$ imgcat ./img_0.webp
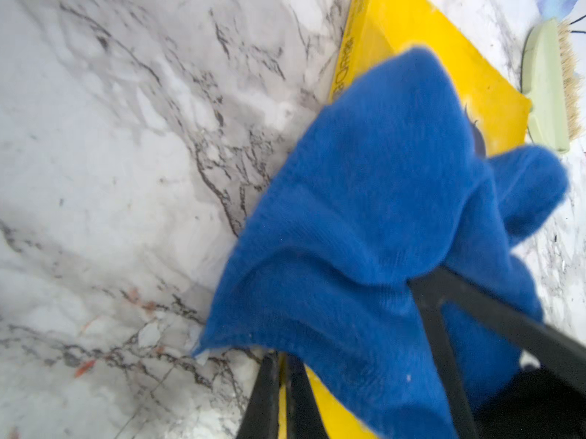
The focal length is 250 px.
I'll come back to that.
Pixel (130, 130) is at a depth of 3.0 inches.
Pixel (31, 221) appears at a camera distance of 2.5 inches.
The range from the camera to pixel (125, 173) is 3.0 inches.
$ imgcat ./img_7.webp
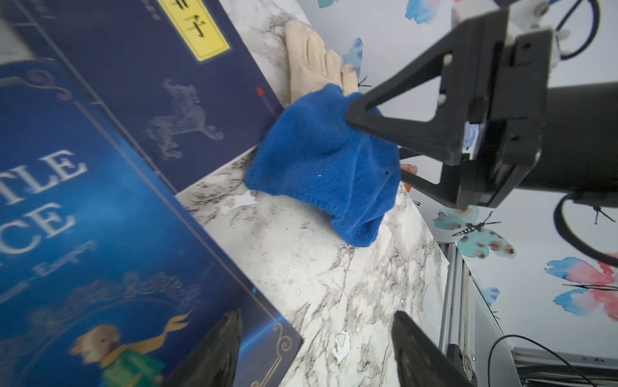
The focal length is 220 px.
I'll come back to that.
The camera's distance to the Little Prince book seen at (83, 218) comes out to 4.0 inches.
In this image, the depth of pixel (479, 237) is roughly 17.7 inches.
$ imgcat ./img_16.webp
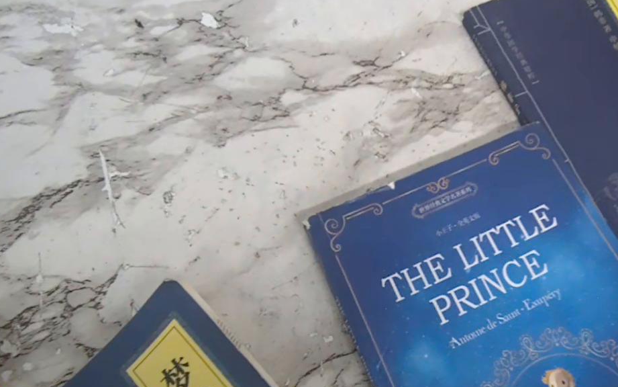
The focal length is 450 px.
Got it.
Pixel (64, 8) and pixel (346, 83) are 6.7 inches apart.
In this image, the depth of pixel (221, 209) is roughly 9.8 inches.
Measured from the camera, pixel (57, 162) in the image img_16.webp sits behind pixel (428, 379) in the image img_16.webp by 2.8 inches.
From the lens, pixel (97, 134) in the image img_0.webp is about 2.8 inches away.
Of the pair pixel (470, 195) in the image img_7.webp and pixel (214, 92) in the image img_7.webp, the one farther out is pixel (214, 92) in the image img_7.webp.
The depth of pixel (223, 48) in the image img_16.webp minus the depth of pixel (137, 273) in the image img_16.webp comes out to 2.5 inches.
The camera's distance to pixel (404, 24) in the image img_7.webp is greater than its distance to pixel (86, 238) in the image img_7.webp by 9.5 inches.
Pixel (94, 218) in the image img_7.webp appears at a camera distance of 4.1 inches.
